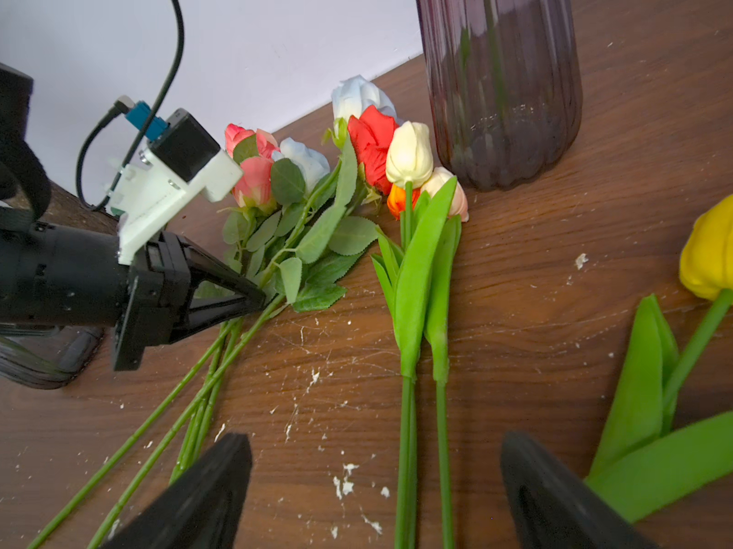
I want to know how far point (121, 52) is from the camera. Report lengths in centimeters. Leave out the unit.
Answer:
48.5
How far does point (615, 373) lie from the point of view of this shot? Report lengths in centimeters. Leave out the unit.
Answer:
15.2
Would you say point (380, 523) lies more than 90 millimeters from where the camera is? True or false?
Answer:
true
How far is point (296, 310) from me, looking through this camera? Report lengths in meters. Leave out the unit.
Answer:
0.276
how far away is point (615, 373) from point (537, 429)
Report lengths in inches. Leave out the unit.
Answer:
1.8
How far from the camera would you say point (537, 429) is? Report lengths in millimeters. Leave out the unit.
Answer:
154
